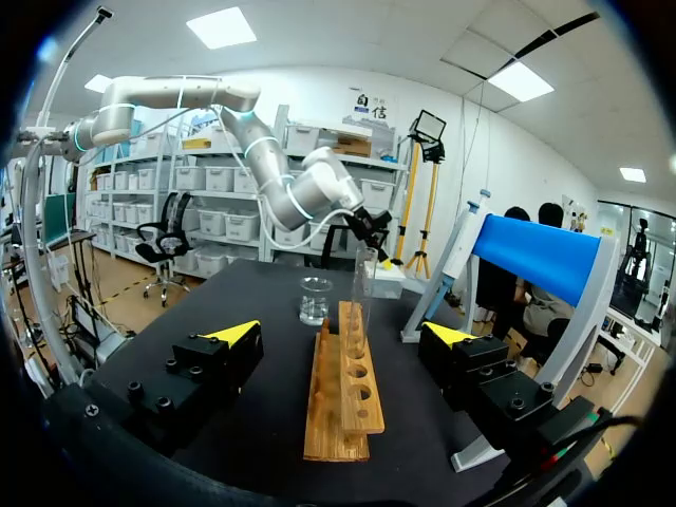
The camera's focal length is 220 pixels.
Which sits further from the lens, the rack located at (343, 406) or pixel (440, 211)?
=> pixel (440, 211)
